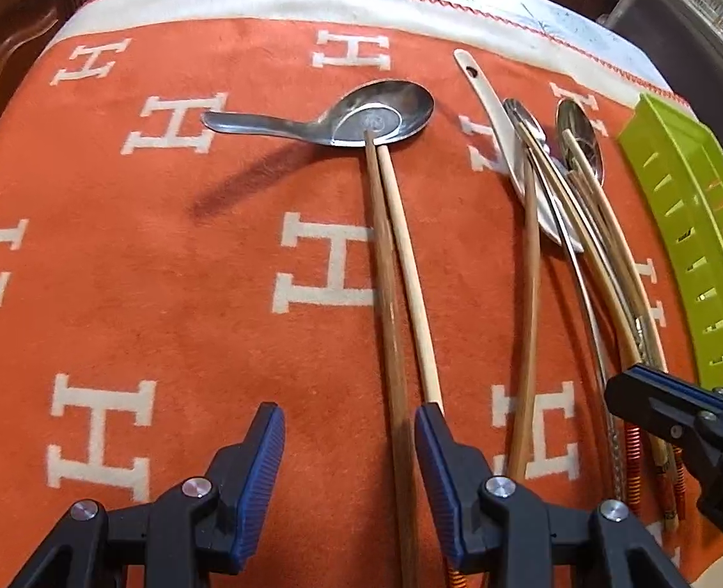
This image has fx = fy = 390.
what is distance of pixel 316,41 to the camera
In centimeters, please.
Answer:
20.9
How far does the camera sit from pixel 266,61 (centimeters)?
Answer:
19.5
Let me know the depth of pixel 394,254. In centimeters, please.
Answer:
16.2
